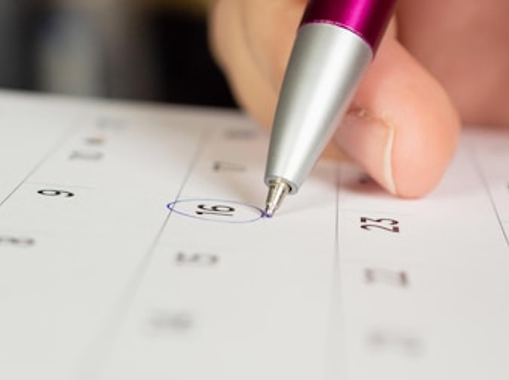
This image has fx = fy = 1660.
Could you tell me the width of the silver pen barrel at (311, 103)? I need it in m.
0.009 m
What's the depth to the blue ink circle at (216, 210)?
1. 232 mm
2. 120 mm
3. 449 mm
1
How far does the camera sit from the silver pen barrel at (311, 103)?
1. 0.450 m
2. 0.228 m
2
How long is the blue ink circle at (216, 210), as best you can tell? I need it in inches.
0.5 in
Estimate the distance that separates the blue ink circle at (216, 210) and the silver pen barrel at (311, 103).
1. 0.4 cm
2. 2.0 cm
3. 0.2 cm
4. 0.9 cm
2
